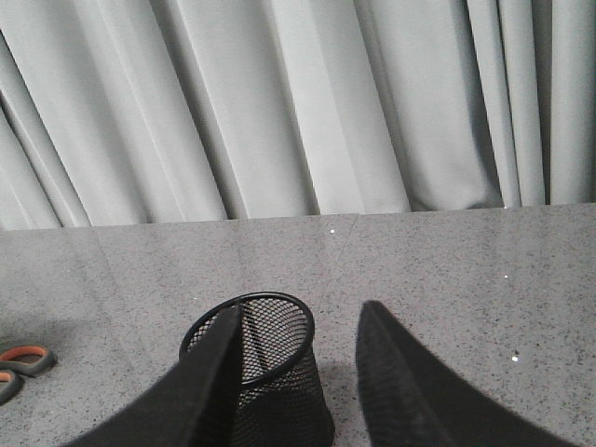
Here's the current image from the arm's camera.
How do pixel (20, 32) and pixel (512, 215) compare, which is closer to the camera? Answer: pixel (512, 215)
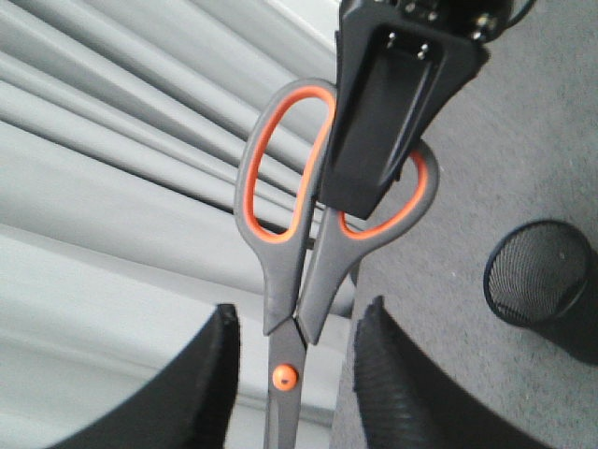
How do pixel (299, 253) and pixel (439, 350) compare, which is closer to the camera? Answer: pixel (299, 253)
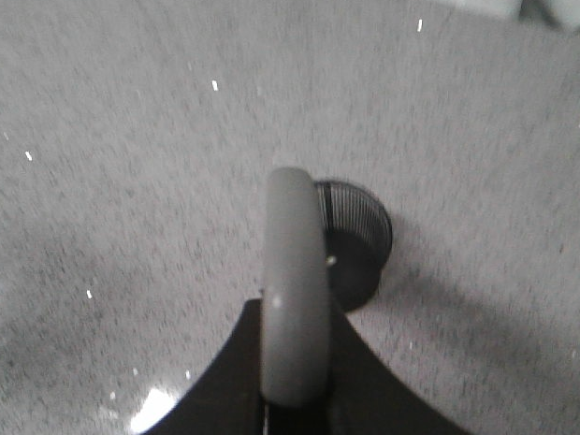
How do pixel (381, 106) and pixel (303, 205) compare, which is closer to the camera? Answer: pixel (303, 205)
